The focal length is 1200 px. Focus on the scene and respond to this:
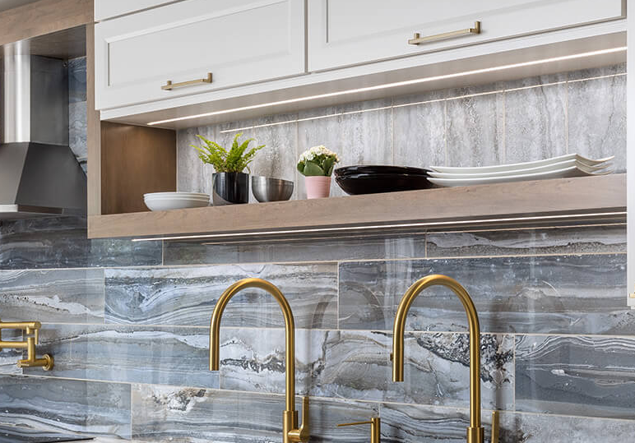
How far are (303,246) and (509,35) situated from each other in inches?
47.2

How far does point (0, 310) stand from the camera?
5005 millimetres

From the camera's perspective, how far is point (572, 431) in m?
2.94

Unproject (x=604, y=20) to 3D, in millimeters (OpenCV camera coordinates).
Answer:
(613, -428, 2548)

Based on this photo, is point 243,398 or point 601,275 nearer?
point 601,275

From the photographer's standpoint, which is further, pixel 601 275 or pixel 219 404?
pixel 219 404

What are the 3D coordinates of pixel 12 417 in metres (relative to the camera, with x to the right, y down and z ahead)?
(-1.21, 0.79, 4.91)

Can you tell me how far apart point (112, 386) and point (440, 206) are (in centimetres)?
199

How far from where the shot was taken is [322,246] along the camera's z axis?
12.0 feet

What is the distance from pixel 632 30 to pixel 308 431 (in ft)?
5.61

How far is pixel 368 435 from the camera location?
3488 mm

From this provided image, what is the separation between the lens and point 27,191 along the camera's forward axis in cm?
428

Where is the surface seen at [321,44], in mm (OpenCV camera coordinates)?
(14, -456, 3183)

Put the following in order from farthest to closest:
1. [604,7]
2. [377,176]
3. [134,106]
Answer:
[134,106], [377,176], [604,7]

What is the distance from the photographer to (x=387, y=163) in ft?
11.1

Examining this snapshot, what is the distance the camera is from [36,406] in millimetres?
4785

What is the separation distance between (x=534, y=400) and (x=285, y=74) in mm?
1091

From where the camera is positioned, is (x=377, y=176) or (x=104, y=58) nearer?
(x=377, y=176)

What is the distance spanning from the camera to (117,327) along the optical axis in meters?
4.42

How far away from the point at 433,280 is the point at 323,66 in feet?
2.06

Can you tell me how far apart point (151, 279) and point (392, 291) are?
1.16 meters

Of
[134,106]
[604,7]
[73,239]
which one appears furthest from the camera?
[73,239]

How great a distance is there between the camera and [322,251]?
144 inches
